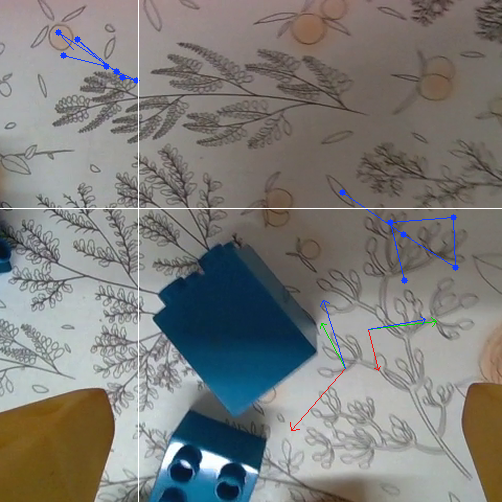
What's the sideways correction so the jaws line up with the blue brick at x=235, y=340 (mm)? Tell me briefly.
For the blue brick at x=235, y=340: 15 mm left.

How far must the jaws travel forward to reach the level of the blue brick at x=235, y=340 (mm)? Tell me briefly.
Approx. 26 mm.

